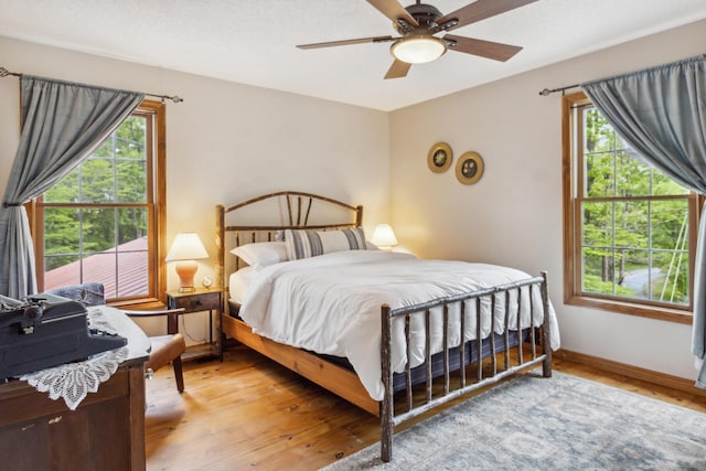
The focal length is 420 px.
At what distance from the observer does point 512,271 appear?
10.5ft

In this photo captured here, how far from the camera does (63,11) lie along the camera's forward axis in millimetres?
2711

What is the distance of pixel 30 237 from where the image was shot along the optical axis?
3088mm

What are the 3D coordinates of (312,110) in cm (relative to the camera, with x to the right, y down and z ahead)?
(-45, -140, 473)

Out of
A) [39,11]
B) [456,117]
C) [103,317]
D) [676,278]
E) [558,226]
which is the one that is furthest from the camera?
[456,117]

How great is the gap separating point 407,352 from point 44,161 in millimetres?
2972

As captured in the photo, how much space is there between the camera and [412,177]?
16.9ft

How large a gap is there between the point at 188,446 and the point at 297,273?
1.29 m

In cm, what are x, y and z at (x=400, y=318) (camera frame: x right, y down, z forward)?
(26, 45, 232)

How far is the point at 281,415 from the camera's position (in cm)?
270

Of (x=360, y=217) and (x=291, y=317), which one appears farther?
(x=360, y=217)

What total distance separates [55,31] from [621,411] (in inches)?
182

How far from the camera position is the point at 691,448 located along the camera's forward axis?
2.26 m

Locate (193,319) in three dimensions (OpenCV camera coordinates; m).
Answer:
(-1.49, 0.78, 3.94)

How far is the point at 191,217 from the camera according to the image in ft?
12.9

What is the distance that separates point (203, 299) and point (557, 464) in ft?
9.16

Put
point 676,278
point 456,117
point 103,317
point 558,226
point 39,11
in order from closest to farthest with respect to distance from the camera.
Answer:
point 103,317
point 39,11
point 676,278
point 558,226
point 456,117

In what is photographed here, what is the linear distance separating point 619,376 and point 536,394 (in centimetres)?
90

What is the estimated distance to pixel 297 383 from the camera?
10.5ft

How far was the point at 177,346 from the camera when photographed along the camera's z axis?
2.85 meters

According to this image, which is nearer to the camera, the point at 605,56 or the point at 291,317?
the point at 291,317

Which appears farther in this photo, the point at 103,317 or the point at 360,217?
the point at 360,217

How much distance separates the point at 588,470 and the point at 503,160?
285cm
